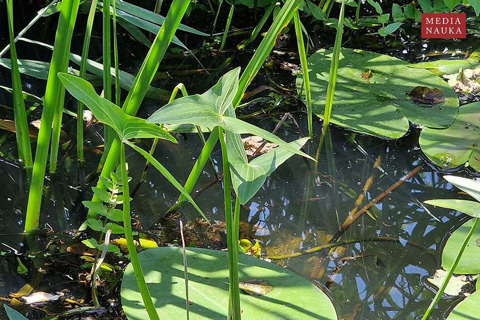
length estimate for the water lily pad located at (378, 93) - 30.2cm.
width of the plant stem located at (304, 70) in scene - 0.9cm.
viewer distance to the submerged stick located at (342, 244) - 104.2cm.
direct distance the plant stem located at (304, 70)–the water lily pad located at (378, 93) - 29.2cm.
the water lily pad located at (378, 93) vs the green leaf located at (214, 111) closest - The green leaf.
